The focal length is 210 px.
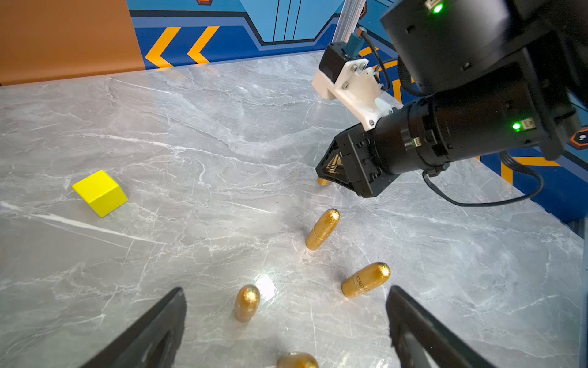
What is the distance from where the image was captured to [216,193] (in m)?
0.273

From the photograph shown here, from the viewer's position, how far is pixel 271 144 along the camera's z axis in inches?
13.77

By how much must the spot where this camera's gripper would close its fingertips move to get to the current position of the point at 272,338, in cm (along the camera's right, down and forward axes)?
(-1.5, 9.0, 10.1)

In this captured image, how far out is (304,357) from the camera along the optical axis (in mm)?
140

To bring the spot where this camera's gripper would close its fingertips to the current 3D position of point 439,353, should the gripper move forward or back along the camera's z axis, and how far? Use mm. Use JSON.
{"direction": "back", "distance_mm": 29}

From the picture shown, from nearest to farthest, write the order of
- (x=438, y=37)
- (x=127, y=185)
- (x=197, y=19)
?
(x=438, y=37) → (x=127, y=185) → (x=197, y=19)

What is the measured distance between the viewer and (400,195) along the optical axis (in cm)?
34.6

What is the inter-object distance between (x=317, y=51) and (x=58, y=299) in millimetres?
776

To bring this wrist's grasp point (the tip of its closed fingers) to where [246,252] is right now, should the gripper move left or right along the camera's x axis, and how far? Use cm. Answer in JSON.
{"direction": "left", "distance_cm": 4.7}

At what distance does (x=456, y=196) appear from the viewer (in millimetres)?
378

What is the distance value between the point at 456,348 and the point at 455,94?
0.154 meters

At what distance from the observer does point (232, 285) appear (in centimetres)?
21.4

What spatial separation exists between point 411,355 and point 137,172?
0.312 metres

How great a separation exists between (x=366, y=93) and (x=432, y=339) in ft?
0.649

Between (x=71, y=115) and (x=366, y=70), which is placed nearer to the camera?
(x=366, y=70)

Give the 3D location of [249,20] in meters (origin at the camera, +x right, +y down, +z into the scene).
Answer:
(-0.091, -0.354, 0.491)

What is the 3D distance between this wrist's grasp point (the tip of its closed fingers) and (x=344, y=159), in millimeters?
153

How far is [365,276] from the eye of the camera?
0.198 m

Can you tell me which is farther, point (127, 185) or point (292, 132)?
point (292, 132)

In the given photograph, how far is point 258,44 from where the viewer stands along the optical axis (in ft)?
1.784

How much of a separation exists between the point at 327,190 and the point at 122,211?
0.263 metres

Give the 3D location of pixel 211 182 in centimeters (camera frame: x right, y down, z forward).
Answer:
(-10.4, 0.3, 28.1)

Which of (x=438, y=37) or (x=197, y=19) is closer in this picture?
(x=438, y=37)

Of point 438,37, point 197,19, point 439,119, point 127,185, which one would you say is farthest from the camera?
point 197,19

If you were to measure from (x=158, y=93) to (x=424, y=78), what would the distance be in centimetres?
39.6

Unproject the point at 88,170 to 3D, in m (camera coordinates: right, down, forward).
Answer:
(-0.244, -0.011, 0.252)

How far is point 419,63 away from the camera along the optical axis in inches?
5.54
